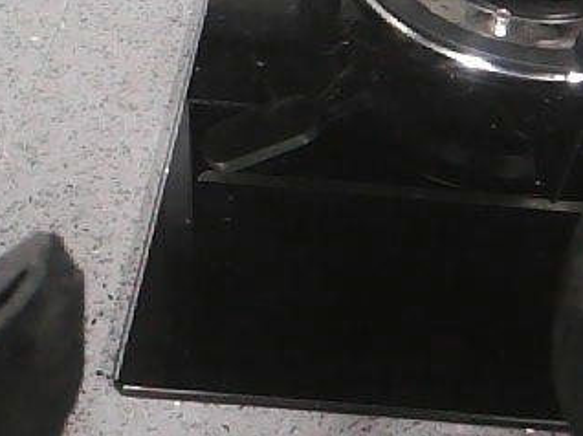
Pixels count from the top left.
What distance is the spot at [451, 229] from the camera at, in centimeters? 32.4 centimeters
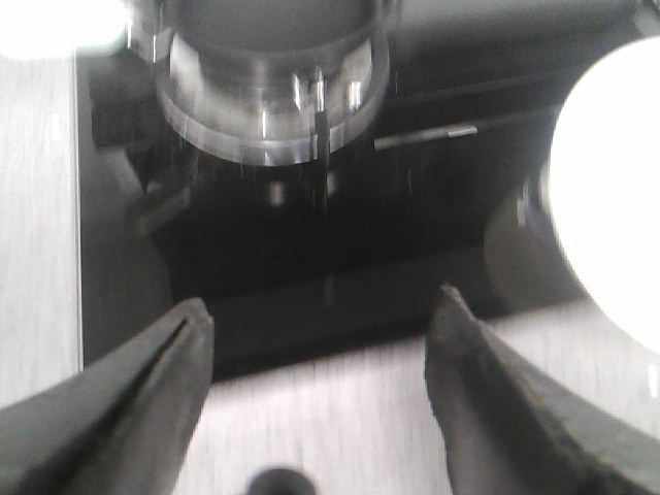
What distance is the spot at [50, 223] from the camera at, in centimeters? 33.0 centimeters
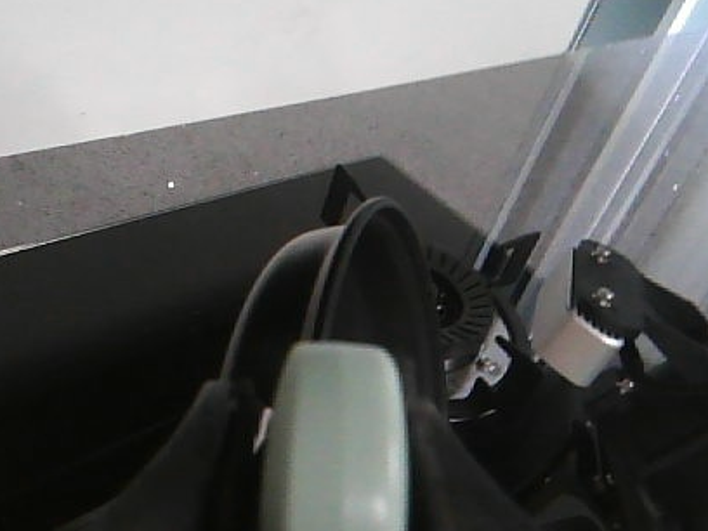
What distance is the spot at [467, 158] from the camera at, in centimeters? 82.9 centimeters
